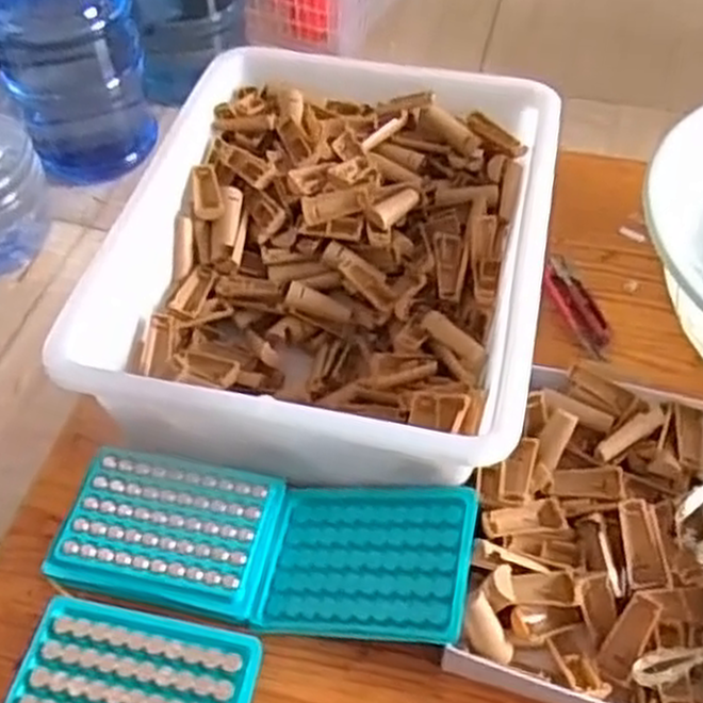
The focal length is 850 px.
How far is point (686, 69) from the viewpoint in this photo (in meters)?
1.858

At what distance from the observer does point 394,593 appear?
1.629 feet

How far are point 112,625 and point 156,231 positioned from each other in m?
0.278

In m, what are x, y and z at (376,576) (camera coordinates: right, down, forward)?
(0.015, 0.134, 0.507)

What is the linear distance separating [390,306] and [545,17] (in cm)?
160.0

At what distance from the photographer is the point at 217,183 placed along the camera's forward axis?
0.653 m

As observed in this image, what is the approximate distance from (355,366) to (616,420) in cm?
18.3

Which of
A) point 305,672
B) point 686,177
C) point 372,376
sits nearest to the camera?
point 305,672

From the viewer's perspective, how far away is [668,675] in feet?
1.571

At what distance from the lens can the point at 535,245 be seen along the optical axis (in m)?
0.576

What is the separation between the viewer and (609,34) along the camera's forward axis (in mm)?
1936

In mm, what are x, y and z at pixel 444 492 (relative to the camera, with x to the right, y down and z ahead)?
(58, 87, 528)

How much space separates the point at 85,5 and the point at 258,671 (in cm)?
125.9

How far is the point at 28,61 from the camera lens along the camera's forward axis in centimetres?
147.0

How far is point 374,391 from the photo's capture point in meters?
0.582

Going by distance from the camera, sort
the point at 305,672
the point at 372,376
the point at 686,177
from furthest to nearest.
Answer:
the point at 686,177, the point at 372,376, the point at 305,672

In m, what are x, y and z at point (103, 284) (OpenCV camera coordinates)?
(-0.167, -0.045, 0.570)

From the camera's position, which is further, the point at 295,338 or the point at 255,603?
the point at 295,338

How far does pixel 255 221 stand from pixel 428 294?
0.145m

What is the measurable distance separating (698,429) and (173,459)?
349mm

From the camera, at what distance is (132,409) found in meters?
0.538

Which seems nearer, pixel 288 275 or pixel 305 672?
pixel 305 672

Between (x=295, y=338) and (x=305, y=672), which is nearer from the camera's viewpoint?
(x=305, y=672)
